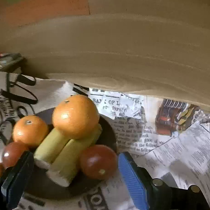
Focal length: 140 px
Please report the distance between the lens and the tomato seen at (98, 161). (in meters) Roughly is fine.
0.16 m

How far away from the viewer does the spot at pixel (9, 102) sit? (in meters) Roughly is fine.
0.26 m

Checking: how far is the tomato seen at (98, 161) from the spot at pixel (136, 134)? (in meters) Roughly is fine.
0.13 m

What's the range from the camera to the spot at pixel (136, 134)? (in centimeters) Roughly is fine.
27 cm

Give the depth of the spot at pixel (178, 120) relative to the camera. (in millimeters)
298 mm

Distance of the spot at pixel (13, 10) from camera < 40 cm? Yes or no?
yes

